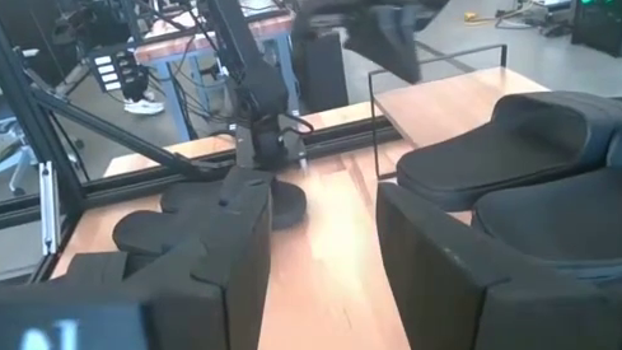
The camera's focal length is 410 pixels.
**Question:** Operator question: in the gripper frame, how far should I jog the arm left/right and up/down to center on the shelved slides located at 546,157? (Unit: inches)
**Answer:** 8.1 inches to the right, 3.2 inches down

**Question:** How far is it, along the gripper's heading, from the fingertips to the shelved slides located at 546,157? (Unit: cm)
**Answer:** 22.0 centimetres

